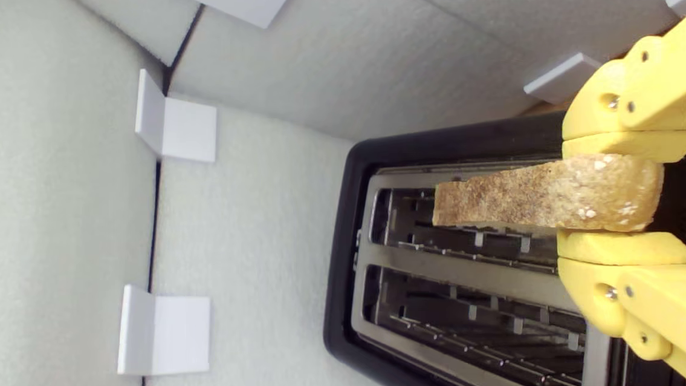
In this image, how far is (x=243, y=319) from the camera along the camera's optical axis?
0.499 metres

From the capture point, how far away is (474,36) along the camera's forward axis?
50.2 centimetres

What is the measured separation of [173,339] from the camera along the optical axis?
448mm

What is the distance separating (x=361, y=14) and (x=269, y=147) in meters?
0.224

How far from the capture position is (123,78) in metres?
0.470

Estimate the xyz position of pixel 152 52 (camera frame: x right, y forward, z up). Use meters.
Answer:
(-0.215, 0.506, 0.158)

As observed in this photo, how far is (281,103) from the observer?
1.969 ft

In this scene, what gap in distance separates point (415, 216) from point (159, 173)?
30.0 cm

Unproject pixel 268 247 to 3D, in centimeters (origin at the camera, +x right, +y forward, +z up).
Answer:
(-9.3, 55.1, -6.7)

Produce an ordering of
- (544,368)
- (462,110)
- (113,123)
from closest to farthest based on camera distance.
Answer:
1. (544,368)
2. (113,123)
3. (462,110)

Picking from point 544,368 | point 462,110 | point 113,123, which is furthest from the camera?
point 462,110

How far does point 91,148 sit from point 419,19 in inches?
13.53

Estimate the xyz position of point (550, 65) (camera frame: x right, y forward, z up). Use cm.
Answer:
(24.5, 55.5, 15.1)

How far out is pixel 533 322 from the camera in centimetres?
41.5

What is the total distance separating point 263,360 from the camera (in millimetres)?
492

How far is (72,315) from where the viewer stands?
341 millimetres

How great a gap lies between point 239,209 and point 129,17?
0.779ft

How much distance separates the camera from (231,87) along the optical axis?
563 millimetres

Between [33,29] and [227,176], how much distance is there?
0.832 ft

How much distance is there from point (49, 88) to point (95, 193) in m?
0.095

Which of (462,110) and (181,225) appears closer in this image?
(181,225)

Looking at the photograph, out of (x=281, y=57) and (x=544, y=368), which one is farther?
(x=281, y=57)
